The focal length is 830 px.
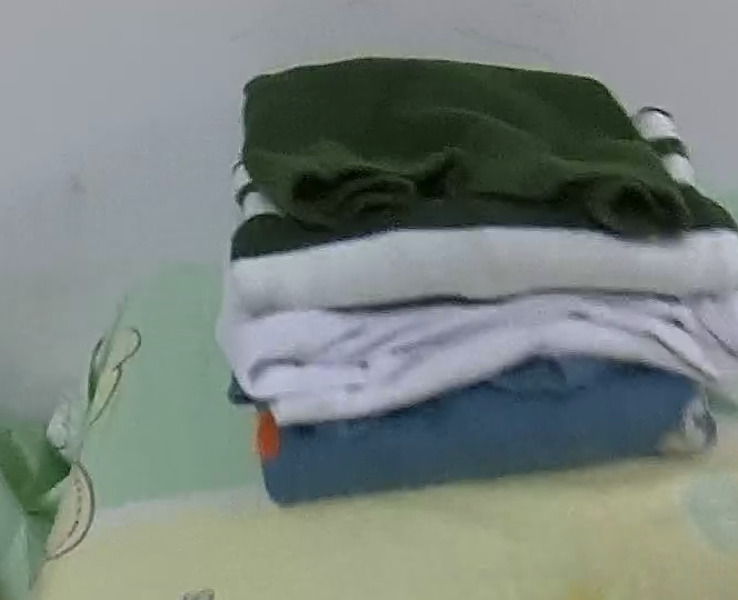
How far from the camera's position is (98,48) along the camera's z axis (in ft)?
1.57

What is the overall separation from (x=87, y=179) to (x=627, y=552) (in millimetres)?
398

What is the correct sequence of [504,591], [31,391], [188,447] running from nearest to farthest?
1. [504,591]
2. [188,447]
3. [31,391]

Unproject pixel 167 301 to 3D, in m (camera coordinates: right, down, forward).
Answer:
(-0.128, -0.001, 0.522)

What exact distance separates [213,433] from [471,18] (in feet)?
0.96

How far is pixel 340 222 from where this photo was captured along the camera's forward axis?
33.1 centimetres

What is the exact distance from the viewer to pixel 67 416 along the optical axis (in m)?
0.57

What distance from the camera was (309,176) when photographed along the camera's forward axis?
1.095 ft

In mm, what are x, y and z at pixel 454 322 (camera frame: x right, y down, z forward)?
(34, 9, 335)

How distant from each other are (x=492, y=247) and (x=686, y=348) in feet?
0.31

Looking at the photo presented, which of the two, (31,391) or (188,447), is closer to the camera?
(188,447)

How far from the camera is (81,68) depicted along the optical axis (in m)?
0.48

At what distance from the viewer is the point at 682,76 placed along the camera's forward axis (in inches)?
20.22

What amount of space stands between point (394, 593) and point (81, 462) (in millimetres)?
186

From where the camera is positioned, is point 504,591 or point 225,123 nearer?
point 504,591

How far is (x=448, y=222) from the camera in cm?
32.3

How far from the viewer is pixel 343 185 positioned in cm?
33.1

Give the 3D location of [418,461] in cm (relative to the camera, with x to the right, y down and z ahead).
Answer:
(2.1, 6.7, 34.3)

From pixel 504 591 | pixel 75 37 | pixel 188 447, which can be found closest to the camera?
pixel 504 591

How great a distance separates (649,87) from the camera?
1.698ft

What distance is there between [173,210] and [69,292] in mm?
99

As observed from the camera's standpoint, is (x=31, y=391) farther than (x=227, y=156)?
Yes

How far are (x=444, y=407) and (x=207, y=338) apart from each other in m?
0.18
